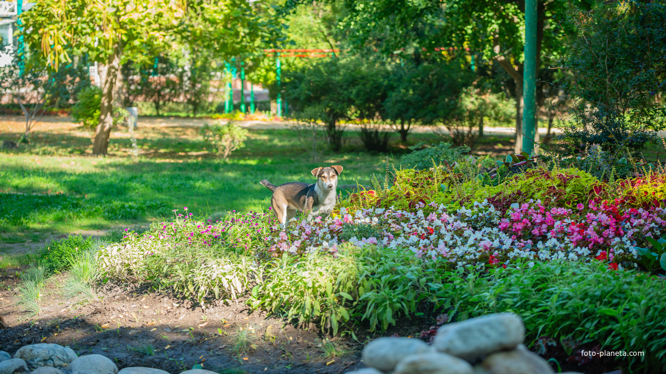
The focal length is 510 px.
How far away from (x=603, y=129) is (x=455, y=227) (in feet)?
10.3

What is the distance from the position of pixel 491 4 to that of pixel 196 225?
31.2 feet

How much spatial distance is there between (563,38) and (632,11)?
4251 millimetres

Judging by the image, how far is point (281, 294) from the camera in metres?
3.95

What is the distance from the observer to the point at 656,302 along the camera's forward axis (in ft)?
9.77

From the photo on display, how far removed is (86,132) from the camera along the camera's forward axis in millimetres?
21891

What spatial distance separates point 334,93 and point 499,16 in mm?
6534

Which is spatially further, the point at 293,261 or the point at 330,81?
the point at 330,81

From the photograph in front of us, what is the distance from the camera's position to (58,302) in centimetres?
466

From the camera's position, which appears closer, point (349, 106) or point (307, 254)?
point (307, 254)

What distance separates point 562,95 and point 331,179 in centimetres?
1297

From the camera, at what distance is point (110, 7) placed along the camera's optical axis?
1223 centimetres

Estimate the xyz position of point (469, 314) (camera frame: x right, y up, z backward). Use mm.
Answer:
(916, -857, -3439)

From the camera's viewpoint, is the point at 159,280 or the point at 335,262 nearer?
the point at 335,262

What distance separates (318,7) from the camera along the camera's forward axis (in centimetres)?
3353

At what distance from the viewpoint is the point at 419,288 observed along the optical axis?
12.4ft

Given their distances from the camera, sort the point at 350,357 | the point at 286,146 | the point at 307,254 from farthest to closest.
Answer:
the point at 286,146, the point at 307,254, the point at 350,357

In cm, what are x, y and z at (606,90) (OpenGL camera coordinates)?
(367, 130, -688)

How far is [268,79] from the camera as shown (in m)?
20.2

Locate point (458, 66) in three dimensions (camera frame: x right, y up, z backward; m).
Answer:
(4.00, 3.86, -16.34)

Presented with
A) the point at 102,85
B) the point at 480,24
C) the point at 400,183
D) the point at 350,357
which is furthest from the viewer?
the point at 102,85

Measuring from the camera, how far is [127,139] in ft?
65.3

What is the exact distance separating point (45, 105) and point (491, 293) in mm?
20207
